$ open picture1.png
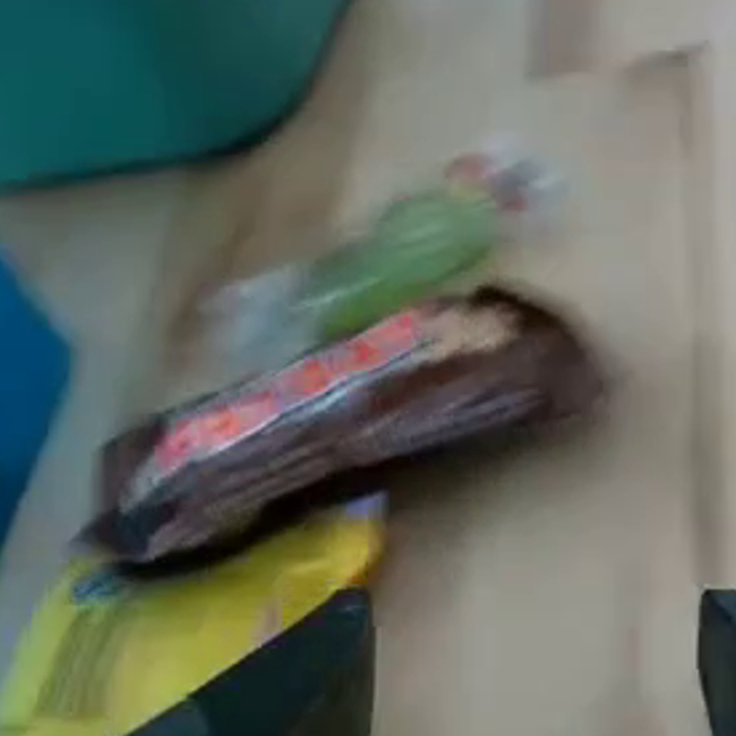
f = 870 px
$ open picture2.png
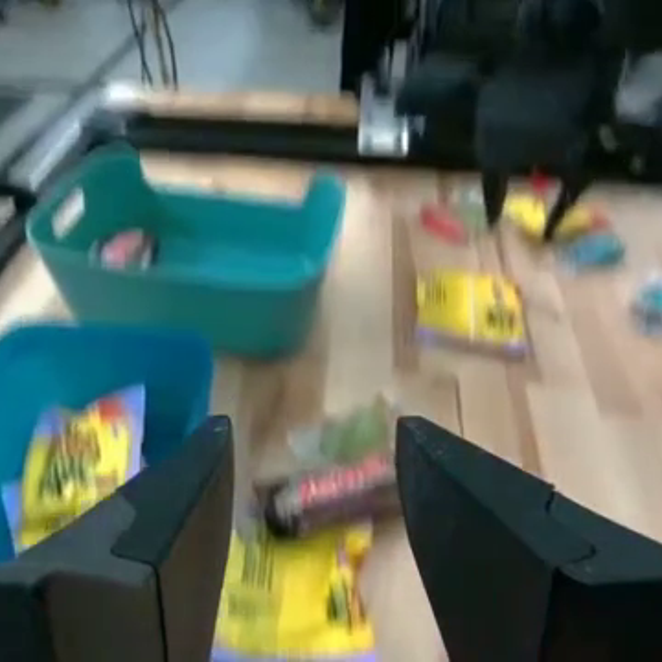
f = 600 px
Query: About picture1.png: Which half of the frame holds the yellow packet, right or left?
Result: left
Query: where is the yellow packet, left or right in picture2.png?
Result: right
